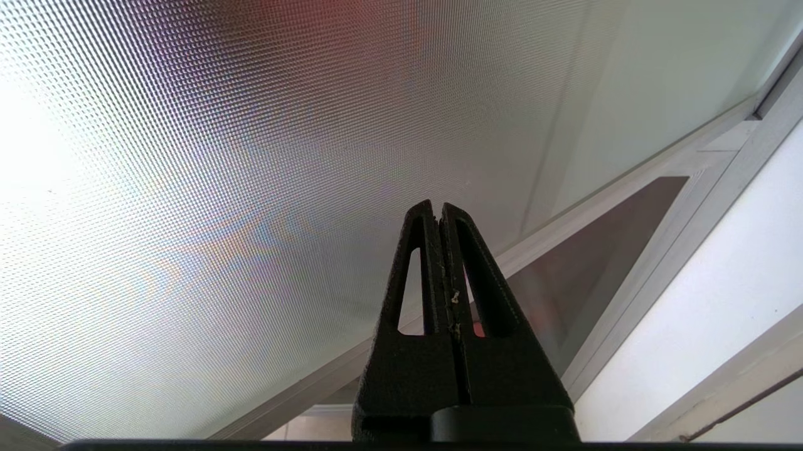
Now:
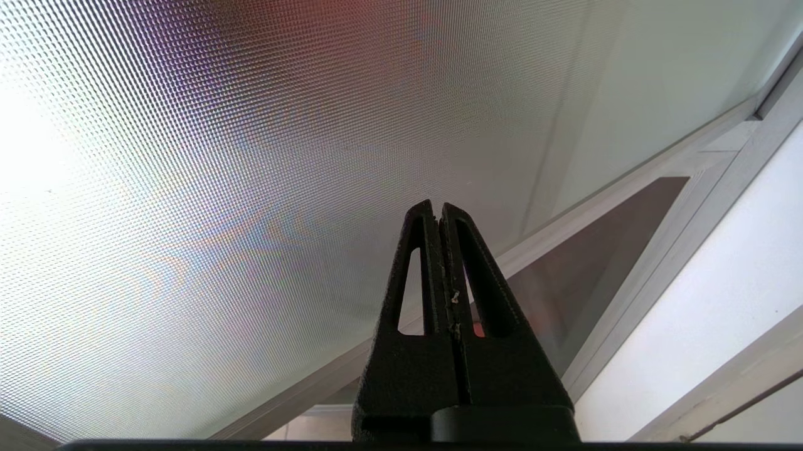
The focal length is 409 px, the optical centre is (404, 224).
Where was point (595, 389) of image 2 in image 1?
[594, 389]
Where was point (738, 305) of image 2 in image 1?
[737, 304]
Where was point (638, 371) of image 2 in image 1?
[638, 370]
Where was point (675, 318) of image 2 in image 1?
[675, 318]
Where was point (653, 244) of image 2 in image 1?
[652, 244]
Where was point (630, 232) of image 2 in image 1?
[629, 231]
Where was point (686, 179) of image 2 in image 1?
[686, 178]
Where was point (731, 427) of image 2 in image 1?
[731, 426]
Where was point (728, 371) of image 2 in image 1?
[727, 370]
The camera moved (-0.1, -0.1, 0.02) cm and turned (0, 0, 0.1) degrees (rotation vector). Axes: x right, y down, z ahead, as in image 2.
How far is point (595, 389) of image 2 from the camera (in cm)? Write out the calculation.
Match in image 1: (594, 389)
Lens distortion: small
With the camera's turn undone = (594, 389) rotated by (0, 0, -0.1) degrees = (594, 389)
Disparity in x = 594 - 595 = -1 px, too small to triangulate
Estimated depth ~ 90.2 cm
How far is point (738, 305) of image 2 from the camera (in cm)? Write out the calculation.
Match in image 1: (737, 304)
Lens distortion: small
With the camera's turn undone = (737, 304) rotated by (0, 0, -0.1) degrees = (737, 303)
Disparity in y = 303 - 305 = -2 px, too small to triangulate
Estimated depth ~ 50.7 cm
